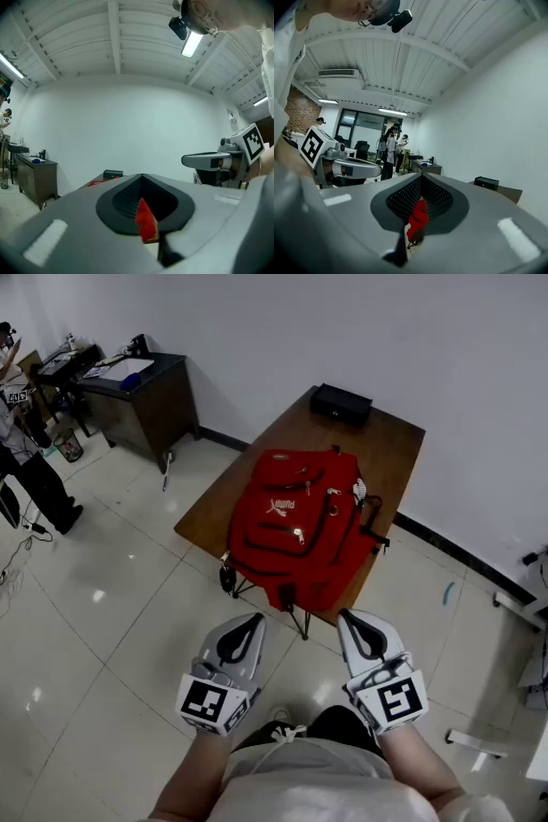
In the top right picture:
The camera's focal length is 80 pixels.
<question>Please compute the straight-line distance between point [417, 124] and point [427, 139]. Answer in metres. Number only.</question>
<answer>1.51</answer>
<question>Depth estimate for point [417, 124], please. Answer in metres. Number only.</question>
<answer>3.95</answer>
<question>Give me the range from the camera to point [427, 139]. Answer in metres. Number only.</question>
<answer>2.61</answer>
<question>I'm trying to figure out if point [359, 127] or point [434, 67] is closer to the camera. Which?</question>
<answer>point [434, 67]</answer>
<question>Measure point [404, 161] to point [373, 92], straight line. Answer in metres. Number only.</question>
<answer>2.97</answer>
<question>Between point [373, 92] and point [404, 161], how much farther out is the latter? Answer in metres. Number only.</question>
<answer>1.11</answer>
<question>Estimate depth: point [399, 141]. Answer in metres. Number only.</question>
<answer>3.28</answer>
